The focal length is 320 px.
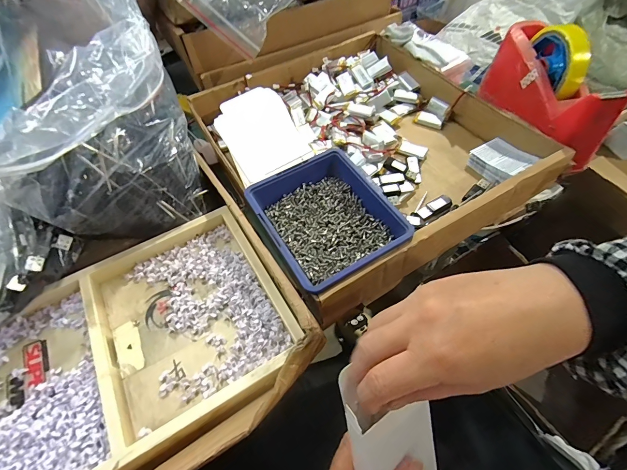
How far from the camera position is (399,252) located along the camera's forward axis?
302 millimetres

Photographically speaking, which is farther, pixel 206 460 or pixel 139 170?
pixel 139 170

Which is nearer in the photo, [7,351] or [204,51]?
[7,351]

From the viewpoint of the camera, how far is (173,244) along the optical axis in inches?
14.29

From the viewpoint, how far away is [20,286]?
301 mm

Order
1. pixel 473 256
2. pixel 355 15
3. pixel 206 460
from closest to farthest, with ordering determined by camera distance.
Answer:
pixel 206 460, pixel 355 15, pixel 473 256

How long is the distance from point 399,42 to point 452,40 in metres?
0.785

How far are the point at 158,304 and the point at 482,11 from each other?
53.17 inches

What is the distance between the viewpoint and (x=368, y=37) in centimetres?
53.9

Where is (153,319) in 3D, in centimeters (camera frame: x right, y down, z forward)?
(-16.0, 8.4, 32.0)

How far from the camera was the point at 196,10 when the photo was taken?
0.425 m

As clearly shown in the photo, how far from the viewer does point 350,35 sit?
1.830 feet

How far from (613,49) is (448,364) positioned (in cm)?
124.0

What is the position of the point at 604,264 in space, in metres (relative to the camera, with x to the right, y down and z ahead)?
(0.163, 0.016, 0.180)

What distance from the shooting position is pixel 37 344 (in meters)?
0.310

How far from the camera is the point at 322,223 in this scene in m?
0.357

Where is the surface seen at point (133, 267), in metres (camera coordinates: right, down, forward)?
(-0.197, 0.036, 0.352)

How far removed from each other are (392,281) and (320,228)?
9.5cm

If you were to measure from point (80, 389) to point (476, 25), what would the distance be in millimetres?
1399

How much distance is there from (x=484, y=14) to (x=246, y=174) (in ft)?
3.829

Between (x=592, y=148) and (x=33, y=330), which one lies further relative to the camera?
(x=592, y=148)

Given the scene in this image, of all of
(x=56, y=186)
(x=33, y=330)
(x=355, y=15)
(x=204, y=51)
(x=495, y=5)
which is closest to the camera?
(x=56, y=186)

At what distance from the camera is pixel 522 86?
0.421 meters
